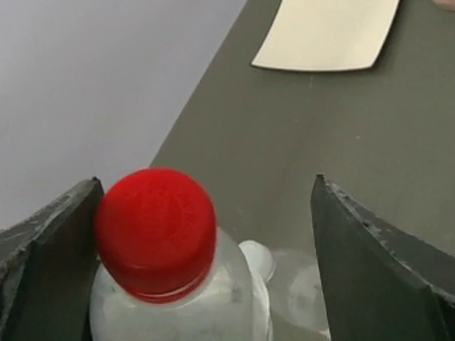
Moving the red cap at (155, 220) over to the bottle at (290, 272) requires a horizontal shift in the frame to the right.
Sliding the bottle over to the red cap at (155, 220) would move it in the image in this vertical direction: up.
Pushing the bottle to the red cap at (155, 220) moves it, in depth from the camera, closer
